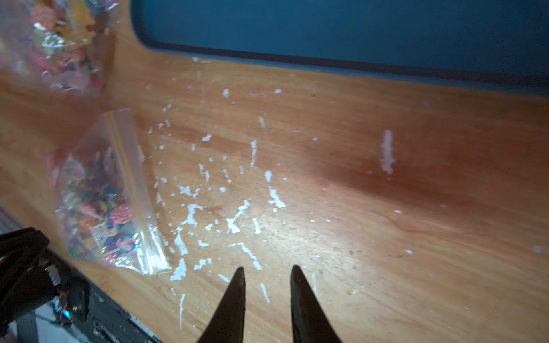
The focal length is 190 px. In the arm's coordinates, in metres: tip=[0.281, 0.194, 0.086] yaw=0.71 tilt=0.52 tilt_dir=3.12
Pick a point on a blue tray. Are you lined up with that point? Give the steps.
Blue tray: pixel (477, 43)
Where the gripper would land: (303, 221)
Offset right in the picture ≈ 0.096 m
Offset up in the picture ≈ 0.115 m
Picture right, in the arm's axes = (cos(yaw), sin(yaw)) = (cos(0.71), sin(0.71)) = (0.758, 0.652)
Picture up, in the arm's axes = (-sin(yaw), cos(yaw)) = (-0.652, 0.758)
Move = offset right * picture right + offset up * picture up = 0.096 * (0.758, 0.652) + 0.115 * (-0.652, 0.758) = (-0.002, 0.150) m
Goal = tip + move = (0.281, 0.194) + (-0.002, 0.150) = (0.279, 0.344) m
Distance to move = sqrt((-0.002)^2 + 0.150^2) = 0.150 m
Lined up (within 0.02 m)? 0.150 >= 0.02, so no
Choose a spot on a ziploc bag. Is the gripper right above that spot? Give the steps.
Ziploc bag: pixel (111, 233)
Where the gripper would land: (303, 221)
Offset right in the picture ≈ -0.240 m
Offset up in the picture ≈ -0.048 m
Picture right, in the arm's axes = (cos(yaw), sin(yaw)) = (cos(0.71), sin(0.71)) = (0.758, 0.652)
Picture up, in the arm's axes = (-sin(yaw), cos(yaw)) = (-0.652, 0.758)
Move = offset right * picture right + offset up * picture up = -0.240 * (0.758, 0.652) + (-0.048) * (-0.652, 0.758) = (-0.151, -0.193) m
Goal = tip + move = (0.281, 0.194) + (-0.151, -0.193) = (0.130, 0.001) m
Distance to move = sqrt((-0.151)^2 + (-0.193)^2) = 0.245 m
Lined up (within 0.02 m)? 0.245 >= 0.02, so no
